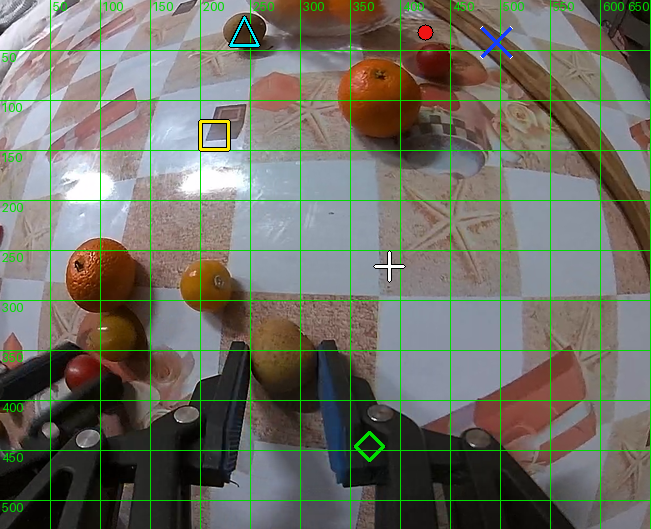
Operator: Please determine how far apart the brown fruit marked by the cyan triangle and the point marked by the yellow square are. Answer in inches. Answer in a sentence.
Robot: The estimated distance from the point marked by the yellow square to the brown fruit marked by the cyan triangle is 3.0 inches.
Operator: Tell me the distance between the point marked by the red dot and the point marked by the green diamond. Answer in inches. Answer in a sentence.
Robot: distance from the point marked by the red dot to the point marked by the green diamond is roughly 8.9 inches
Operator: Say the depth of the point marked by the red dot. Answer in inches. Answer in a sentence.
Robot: The distance between the lens and the point marked by the red dot is 6.7 inches.
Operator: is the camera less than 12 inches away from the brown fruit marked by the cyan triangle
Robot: Yes
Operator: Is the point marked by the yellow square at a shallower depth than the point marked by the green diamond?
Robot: No
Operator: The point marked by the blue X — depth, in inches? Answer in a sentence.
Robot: Seen from the camera, the point marked by the blue X lies at a depth of 6.0 inches.
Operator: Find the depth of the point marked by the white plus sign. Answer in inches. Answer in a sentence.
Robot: The depth of the point marked by the white plus sign is 5.3 inches.
